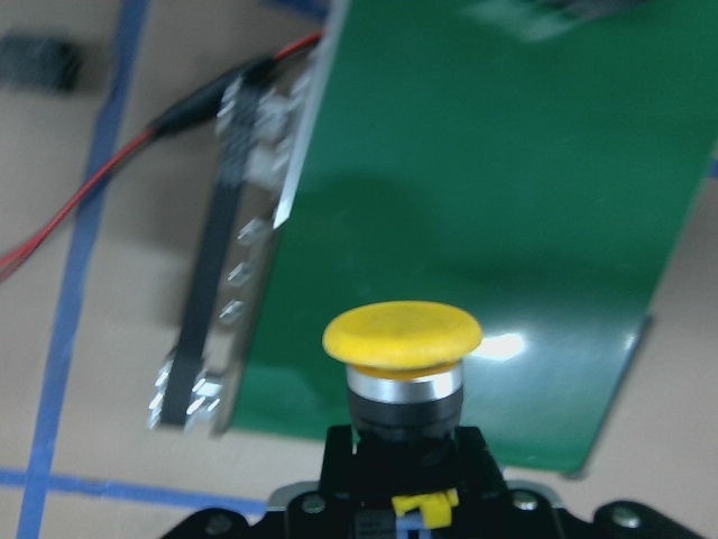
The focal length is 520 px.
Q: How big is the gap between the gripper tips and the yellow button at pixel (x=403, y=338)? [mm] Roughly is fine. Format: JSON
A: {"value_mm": 52}
